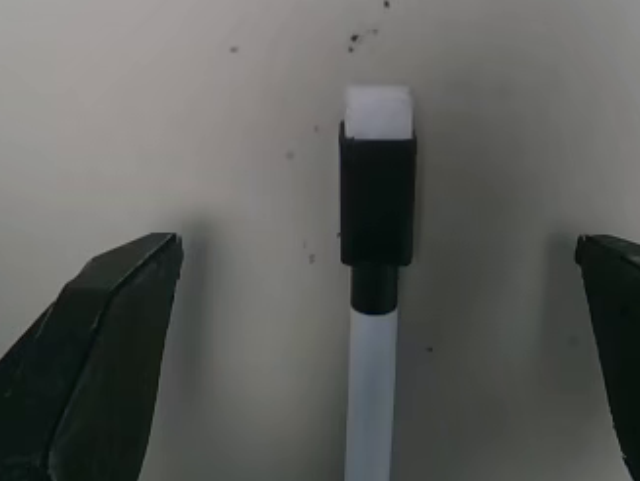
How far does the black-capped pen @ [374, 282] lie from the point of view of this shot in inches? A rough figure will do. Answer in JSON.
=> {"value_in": 6}
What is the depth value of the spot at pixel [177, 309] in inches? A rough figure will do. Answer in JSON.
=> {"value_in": 6}
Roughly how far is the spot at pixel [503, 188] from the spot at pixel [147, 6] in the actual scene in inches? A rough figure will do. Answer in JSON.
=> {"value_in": 3}
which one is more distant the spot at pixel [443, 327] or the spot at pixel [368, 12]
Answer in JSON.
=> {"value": "spot at pixel [443, 327]"}
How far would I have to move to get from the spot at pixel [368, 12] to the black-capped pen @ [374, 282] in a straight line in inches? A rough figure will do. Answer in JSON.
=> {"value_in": 2}
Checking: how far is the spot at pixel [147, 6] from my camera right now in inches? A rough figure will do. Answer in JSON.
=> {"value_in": 5}
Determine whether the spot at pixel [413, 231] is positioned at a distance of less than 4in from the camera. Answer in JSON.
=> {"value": false}
